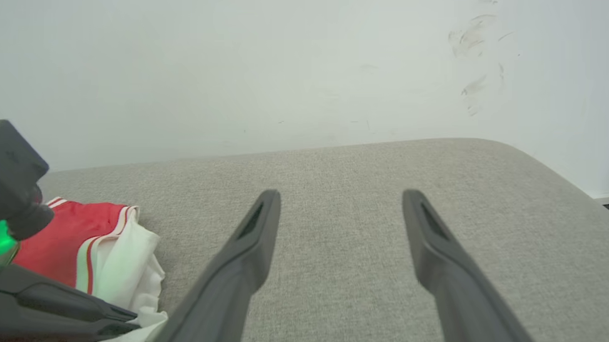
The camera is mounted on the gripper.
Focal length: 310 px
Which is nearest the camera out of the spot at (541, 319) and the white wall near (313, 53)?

the spot at (541, 319)

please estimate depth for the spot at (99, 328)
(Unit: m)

0.177 m

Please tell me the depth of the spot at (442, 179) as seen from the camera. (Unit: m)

0.317 m

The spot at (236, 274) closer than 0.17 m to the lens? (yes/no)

yes

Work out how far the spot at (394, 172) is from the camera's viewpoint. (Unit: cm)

33.8 cm

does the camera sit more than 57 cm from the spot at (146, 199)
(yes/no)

no

